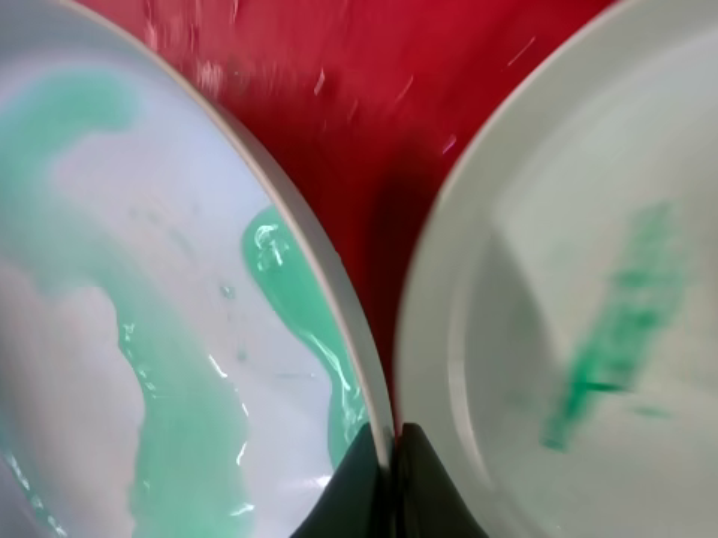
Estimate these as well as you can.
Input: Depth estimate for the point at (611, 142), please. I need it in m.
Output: 0.102
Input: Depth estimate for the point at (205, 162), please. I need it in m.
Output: 0.110
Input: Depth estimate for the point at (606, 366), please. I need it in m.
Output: 0.114
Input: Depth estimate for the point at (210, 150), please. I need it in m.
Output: 0.109
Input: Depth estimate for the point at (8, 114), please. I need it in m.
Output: 0.123
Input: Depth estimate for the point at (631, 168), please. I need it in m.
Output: 0.104
